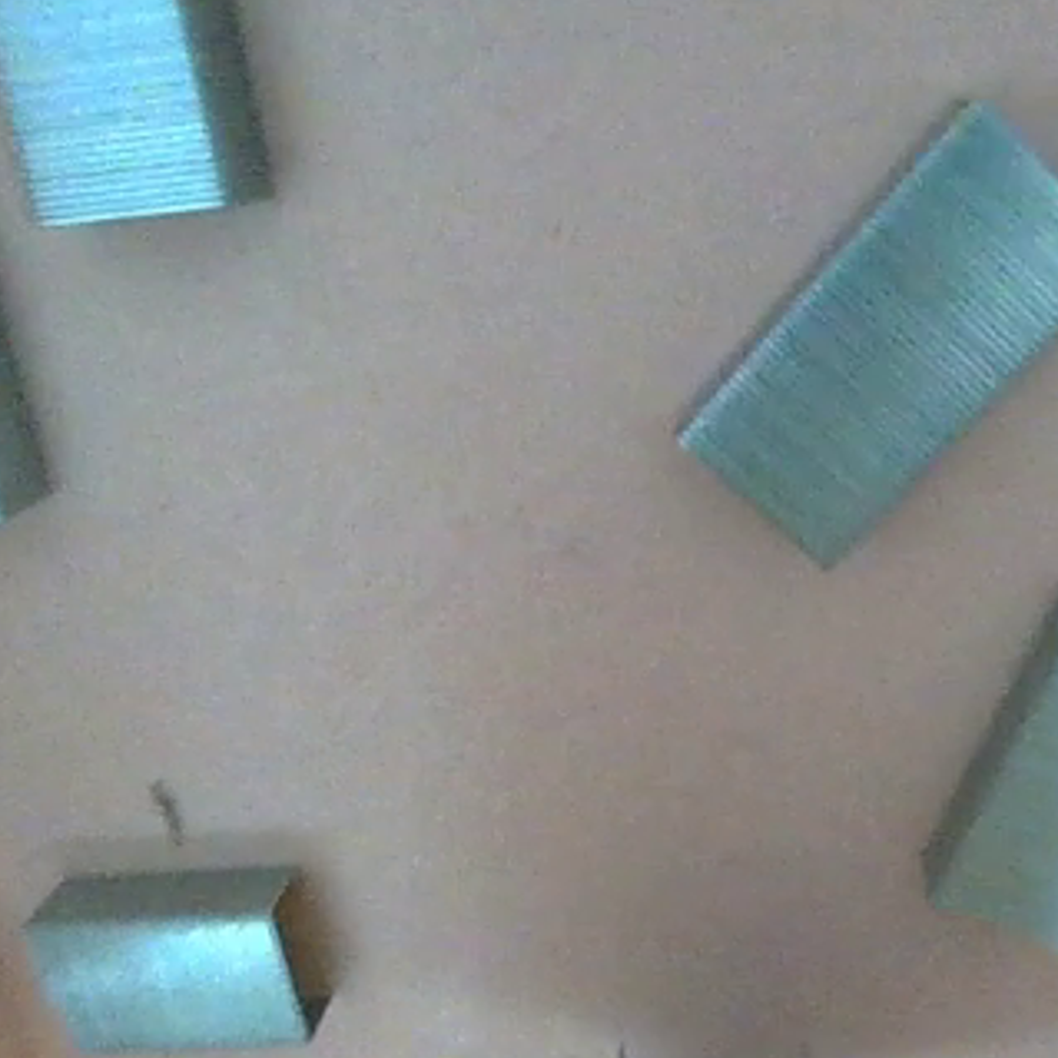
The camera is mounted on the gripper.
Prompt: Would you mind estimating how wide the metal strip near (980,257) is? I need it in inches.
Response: 0.5 in.

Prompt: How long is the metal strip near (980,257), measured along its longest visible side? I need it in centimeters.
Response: 2.4 cm.

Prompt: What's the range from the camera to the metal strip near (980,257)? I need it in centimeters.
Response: 7.2 cm.

